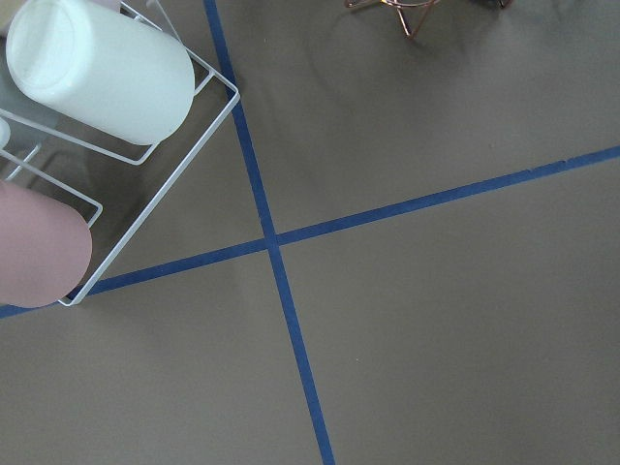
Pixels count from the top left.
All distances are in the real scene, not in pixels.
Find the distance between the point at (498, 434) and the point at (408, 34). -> 0.355 m
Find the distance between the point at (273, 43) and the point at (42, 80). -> 0.211 m
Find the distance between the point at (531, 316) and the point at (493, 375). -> 0.061 m
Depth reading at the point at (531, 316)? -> 0.390 m
